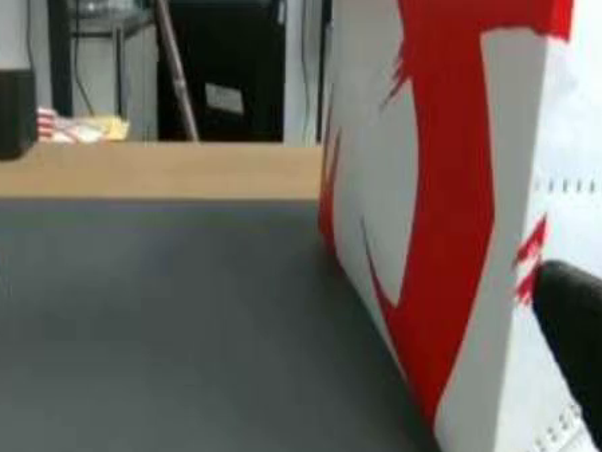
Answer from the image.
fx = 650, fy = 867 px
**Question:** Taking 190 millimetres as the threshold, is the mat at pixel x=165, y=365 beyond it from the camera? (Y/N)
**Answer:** Y

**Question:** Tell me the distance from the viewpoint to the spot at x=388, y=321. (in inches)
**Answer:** 13.1

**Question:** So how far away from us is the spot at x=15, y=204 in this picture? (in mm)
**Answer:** 563

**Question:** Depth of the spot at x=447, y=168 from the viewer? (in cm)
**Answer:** 26.7

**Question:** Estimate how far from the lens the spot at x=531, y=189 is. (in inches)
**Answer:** 8.6

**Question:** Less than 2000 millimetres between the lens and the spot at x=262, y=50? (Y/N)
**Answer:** N

